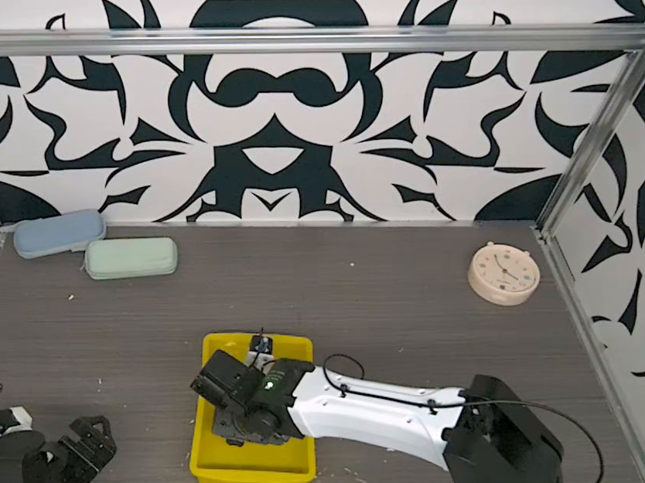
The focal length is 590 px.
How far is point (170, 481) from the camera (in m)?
0.891
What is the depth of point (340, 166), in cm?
117.5
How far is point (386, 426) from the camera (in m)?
0.556
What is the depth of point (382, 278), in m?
1.143
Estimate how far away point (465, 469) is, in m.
0.485
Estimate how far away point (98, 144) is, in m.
1.135
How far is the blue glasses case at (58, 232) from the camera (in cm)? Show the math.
Physical size ≈ 18.4 cm
Edges: (12, 242), (104, 223)
Size in pixels = √((104 − 12)² + (242 − 223)²) = 94 px
Depth = focal length × physical size / size in pixels = 590 × 18.4 / 94 = 115.5 cm
